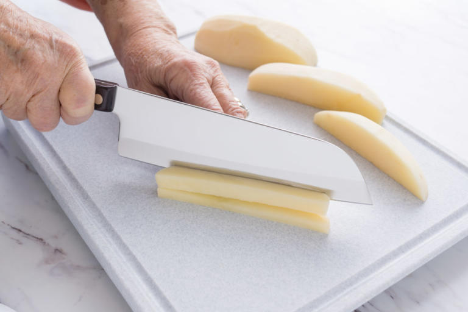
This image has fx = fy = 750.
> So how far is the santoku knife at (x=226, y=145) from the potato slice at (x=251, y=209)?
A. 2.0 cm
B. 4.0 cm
B. 4.0 cm
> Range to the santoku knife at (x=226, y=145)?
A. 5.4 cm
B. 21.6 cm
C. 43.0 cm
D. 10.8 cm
C. 43.0 cm
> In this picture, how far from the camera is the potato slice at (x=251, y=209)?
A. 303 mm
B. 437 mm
B. 437 mm
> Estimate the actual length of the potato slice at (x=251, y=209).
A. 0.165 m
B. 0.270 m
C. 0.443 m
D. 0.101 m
D. 0.101 m
